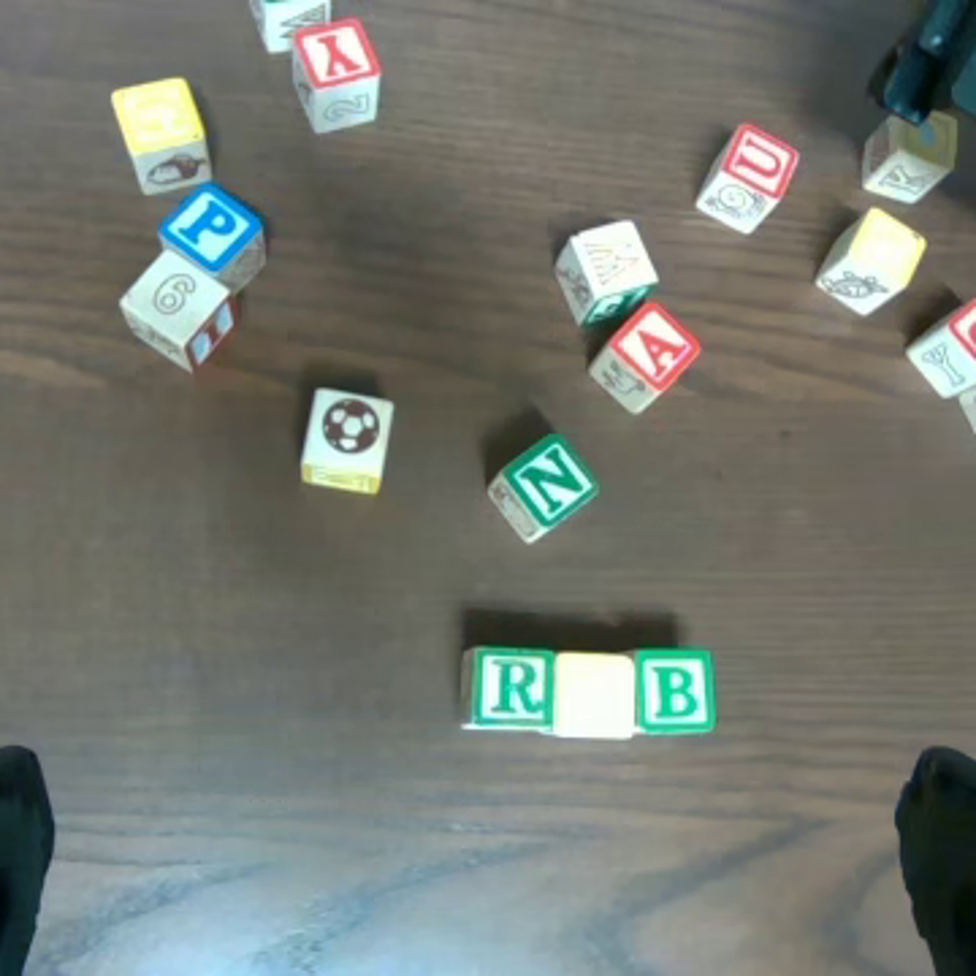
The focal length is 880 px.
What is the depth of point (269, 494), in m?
0.349
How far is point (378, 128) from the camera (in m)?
0.396
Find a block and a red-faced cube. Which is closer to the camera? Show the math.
Block: pixel (155, 107), depth ≈ 34.7 cm
Red-faced cube: pixel (963, 351), depth ≈ 38.5 cm
Compare the depths: 34.7 < 38.5
Closer: block
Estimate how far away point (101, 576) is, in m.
0.331
